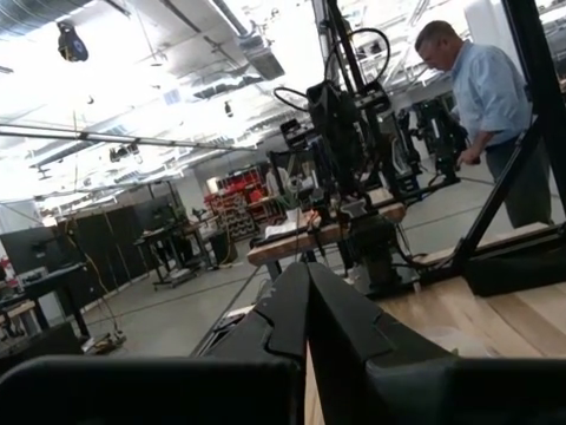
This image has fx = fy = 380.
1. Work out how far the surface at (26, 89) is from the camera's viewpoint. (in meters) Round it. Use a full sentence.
The range from the camera to the surface at (26, 89) is 3.7 m.
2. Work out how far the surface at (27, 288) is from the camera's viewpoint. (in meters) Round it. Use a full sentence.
The range from the camera to the surface at (27, 288) is 3.2 m.
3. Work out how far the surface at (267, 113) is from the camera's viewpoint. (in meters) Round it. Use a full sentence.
The range from the camera to the surface at (267, 113) is 5.4 m.
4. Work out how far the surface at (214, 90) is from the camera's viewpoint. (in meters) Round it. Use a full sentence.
The range from the camera to the surface at (214, 90) is 5.2 m.
